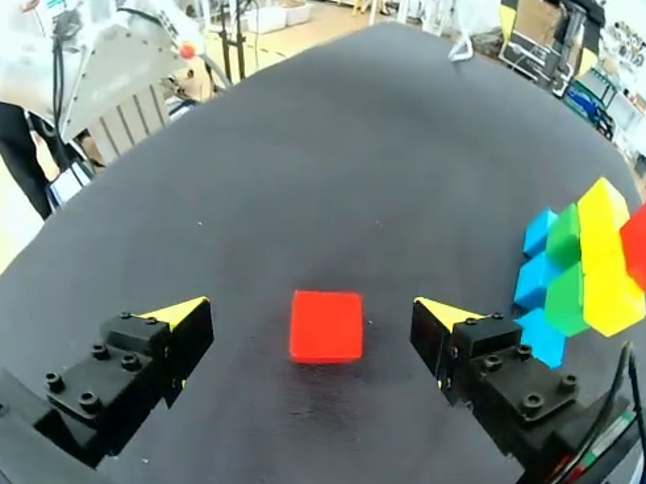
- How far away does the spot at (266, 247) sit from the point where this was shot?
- Close to 16.4cm.
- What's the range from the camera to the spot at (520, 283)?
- Close to 15.6cm.
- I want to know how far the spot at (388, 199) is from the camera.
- 19.0cm, roughly.
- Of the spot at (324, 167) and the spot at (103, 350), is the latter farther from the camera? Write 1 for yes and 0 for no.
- 0
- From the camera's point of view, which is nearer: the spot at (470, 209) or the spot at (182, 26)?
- I'd say the spot at (470, 209).
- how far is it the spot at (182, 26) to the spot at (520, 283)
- 57.7cm or so.
